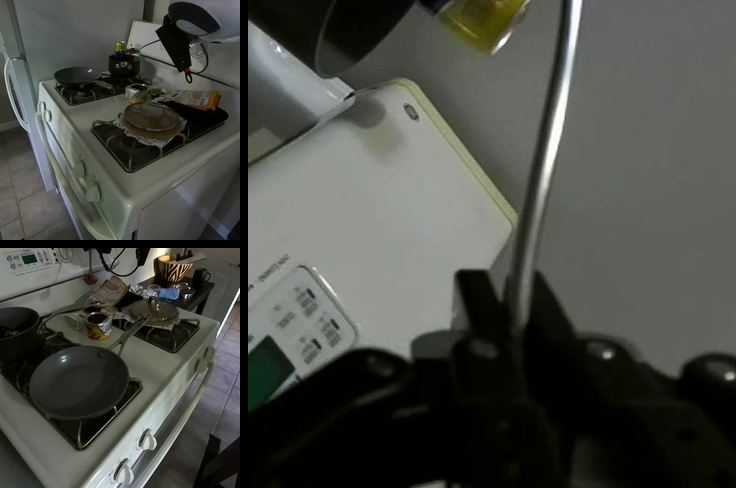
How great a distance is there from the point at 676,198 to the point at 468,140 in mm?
166

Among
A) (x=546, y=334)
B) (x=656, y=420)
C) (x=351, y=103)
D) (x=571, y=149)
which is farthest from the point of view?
(x=571, y=149)

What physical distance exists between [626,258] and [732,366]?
0.487 metres

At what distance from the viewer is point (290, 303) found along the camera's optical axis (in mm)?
356

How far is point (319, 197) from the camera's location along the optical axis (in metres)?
0.420

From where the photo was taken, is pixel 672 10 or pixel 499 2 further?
pixel 672 10

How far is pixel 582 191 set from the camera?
0.599 m

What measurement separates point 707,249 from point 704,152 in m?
0.077

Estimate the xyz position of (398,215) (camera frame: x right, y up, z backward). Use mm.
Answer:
(-62, 18, -477)

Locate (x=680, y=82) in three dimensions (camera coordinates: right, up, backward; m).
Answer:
(0.130, 0.114, -0.548)

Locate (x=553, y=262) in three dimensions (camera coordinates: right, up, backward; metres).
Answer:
(0.049, -0.016, -0.632)

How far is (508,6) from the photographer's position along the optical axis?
16.84 inches

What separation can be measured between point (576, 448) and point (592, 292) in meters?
0.512

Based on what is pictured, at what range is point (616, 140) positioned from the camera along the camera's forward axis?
0.575 meters

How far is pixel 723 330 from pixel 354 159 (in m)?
0.329

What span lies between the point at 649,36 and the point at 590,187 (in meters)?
0.119

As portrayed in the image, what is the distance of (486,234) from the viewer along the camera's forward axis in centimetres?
56.3

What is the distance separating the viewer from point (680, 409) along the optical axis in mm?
108

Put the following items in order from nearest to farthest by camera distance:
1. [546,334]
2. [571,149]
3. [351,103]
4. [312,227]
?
[546,334], [312,227], [351,103], [571,149]

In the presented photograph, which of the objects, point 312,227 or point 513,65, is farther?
point 513,65

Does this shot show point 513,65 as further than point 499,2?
Yes

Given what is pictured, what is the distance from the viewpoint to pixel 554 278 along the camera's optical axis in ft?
2.091

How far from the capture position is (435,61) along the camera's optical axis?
0.585 m
